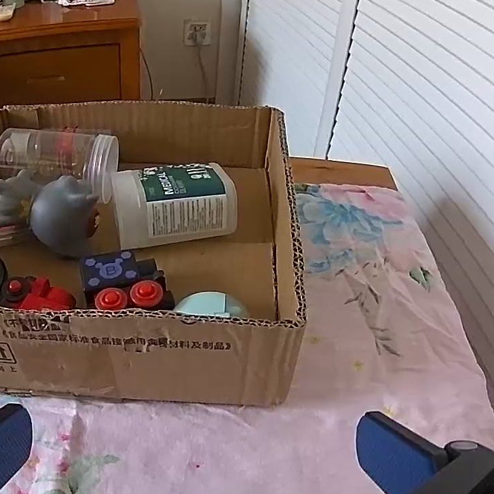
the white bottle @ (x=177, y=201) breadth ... 84 mm
